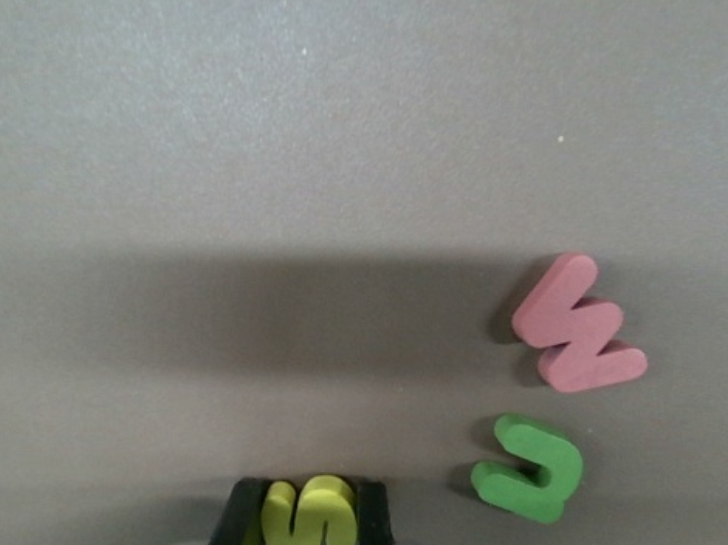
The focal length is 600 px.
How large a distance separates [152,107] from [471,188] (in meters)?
0.08

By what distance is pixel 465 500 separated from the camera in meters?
0.16

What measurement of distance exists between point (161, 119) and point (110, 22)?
2.4 cm

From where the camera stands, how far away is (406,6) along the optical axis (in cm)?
14.1

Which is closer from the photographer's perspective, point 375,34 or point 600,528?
point 375,34

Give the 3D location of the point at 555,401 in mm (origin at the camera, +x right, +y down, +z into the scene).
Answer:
(50, 34, 158)

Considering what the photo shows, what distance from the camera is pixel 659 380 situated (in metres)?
0.16

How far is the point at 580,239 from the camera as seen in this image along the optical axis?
15.2 centimetres

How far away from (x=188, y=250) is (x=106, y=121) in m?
0.04

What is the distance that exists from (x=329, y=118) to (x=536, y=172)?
0.171 feet

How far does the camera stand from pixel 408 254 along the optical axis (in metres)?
0.15

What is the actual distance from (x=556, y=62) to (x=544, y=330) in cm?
6.4

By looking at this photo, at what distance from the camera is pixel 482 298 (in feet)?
0.50

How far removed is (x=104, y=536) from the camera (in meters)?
0.15

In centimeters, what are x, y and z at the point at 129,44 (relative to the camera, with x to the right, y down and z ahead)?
(-5.4, -5.3, 13.7)

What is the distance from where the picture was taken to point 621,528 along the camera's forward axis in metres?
0.17

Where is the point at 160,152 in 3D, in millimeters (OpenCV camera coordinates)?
(-48, -28, 141)

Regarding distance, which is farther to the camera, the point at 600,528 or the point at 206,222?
the point at 600,528

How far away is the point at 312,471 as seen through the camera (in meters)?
0.16

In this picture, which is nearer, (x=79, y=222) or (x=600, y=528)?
(x=79, y=222)

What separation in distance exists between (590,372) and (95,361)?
0.406 ft
